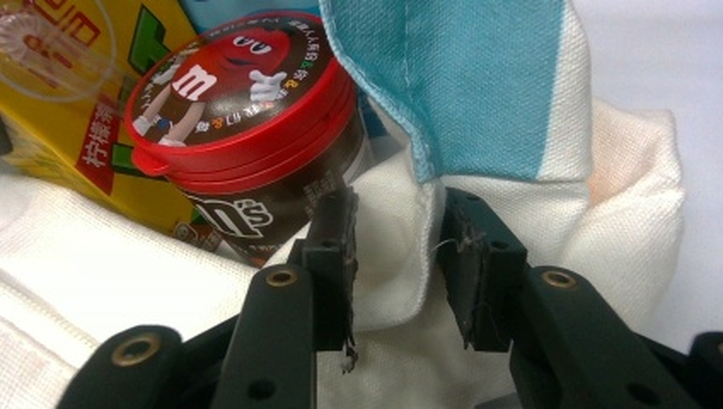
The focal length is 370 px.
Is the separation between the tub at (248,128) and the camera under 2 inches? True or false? False.
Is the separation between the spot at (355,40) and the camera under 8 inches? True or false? True.
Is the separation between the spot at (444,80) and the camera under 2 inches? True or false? False.
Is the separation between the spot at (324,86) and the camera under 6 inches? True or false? True.
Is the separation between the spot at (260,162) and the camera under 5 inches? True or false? True.
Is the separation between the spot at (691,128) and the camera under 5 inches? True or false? False.
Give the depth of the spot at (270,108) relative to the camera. Around 4 inches.
